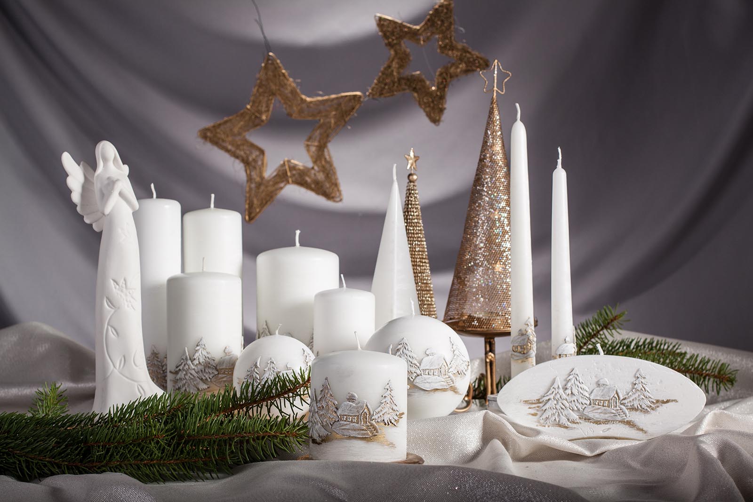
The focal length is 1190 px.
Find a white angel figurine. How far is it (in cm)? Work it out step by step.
Location: (114, 277)
Edge pixels: (100, 141), (127, 401)
Span in pixels = √((127 − 100)² + (401 − 141)²) = 261 px
True span ≈ 23.6 cm
Depth = focal length × true span / span in pixels = 1190 × 23.6 / 261 = 107.6 cm
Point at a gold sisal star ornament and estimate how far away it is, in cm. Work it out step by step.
Location: (288, 167)
Edge pixels: (245, 219), (307, 96)
Span in pixels = √((307 − 245)² + (219 − 96)²) = 138 px
True span ≈ 16.9 cm
Depth = focal length × true span / span in pixels = 1190 × 16.9 / 138 = 145.7 cm
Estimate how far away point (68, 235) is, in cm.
167.5
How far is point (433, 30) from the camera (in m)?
1.422
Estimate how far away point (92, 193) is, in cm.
109.5
